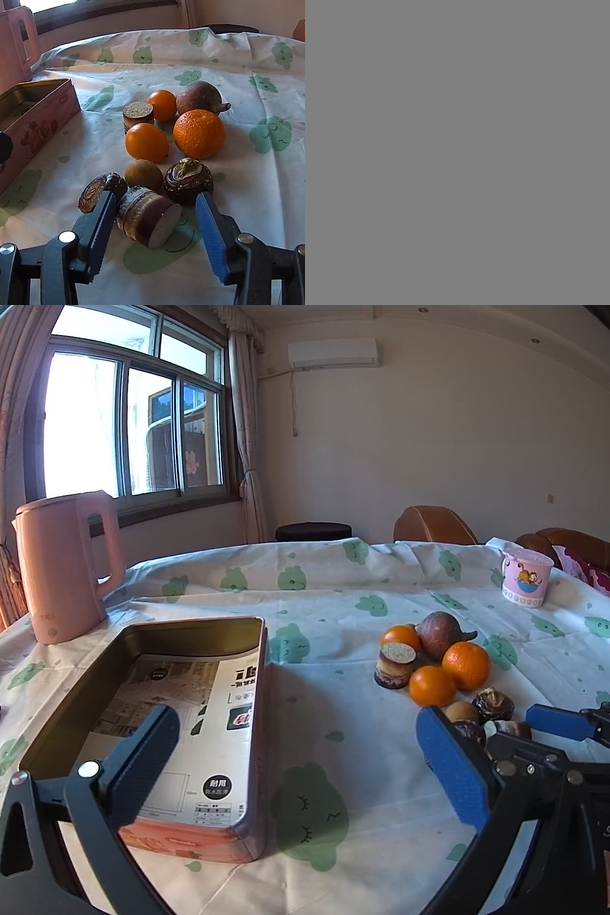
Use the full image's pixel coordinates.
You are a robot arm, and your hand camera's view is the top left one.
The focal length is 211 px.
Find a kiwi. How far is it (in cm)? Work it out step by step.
Position in the image: (144, 173)
Endpoints: (125, 170), (163, 179)
Apparent span = sqrt((163 - 125)**2 + (179 - 170)**2) = 39 px
Real span ~ 3.0 cm
Distance = focal length * real span / apparent span = 211 * 3.0 / 39 = 16.2 cm
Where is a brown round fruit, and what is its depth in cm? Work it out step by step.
Position in the image: (198, 98)
Endpoints: (176, 97), (222, 97)
Apparent span = 222 - 176 = 46 px
Real span ~ 4.8 cm
Distance = focal length * real span / apparent span = 211 * 4.8 / 46 = 22.0 cm
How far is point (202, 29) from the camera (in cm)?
40.5
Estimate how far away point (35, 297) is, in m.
0.094
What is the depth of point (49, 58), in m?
0.494
